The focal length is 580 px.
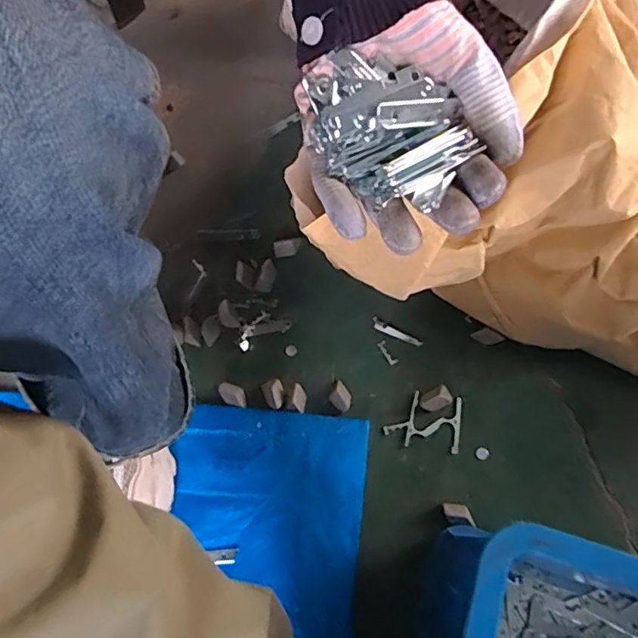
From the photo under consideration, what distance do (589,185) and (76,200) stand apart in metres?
0.38

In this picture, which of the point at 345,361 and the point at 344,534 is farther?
the point at 345,361

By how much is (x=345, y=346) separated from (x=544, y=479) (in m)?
0.22

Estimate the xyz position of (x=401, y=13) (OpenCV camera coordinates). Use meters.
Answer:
(0.036, -0.135, 0.254)

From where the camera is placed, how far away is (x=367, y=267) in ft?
1.46

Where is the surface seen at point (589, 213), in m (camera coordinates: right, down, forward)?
(0.199, -0.078, 0.423)

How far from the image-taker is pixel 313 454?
0.53 m

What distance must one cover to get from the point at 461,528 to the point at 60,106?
0.47 meters

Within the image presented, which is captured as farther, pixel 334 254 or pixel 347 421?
pixel 347 421

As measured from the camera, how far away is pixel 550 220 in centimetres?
44.8

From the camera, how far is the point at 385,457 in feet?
1.76

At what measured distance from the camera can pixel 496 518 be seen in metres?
0.51

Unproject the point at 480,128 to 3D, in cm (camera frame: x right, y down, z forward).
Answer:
(7.7, -9.1, 27.3)

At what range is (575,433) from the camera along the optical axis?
1.767 ft

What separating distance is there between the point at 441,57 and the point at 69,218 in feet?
0.61

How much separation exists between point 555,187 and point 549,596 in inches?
12.44

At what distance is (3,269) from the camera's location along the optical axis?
0.517 ft

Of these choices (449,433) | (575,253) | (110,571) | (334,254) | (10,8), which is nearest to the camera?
(10,8)

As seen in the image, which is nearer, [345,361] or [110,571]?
[110,571]

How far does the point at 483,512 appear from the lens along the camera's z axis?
20.22 inches

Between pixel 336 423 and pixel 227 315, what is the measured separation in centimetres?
15.4

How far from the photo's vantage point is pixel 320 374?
22.23 inches

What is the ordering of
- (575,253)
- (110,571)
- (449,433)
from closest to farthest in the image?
(110,571) < (575,253) < (449,433)
